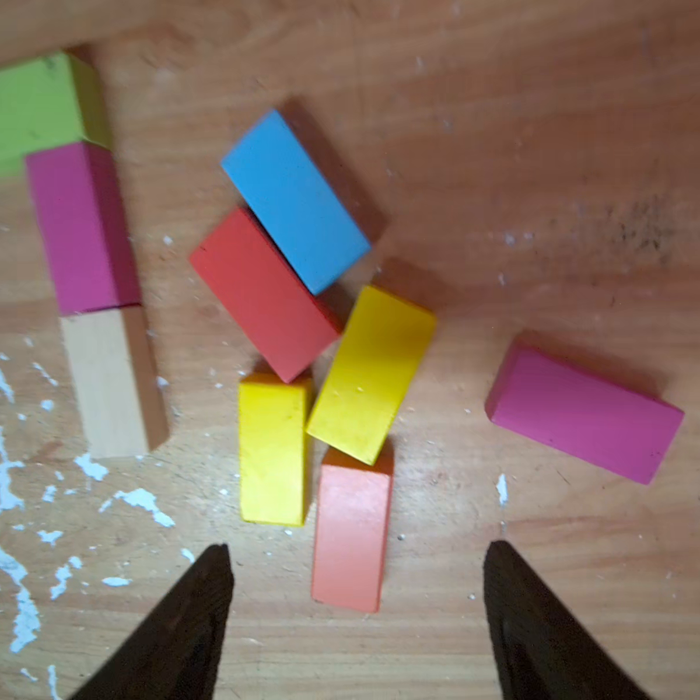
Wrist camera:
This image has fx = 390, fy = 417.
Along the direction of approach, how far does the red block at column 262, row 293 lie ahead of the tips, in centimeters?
8.2 centimeters
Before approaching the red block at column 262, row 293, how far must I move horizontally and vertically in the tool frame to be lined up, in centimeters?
left 3.9 centimeters, up 3.5 centimeters
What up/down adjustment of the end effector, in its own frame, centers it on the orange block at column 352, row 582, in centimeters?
down 7.3 centimeters
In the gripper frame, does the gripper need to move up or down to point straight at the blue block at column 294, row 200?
up
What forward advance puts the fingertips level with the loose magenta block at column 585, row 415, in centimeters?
5.5 centimeters
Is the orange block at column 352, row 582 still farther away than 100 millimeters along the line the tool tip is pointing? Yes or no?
no
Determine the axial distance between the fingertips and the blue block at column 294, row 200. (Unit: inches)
3.6 inches
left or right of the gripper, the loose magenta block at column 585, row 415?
right
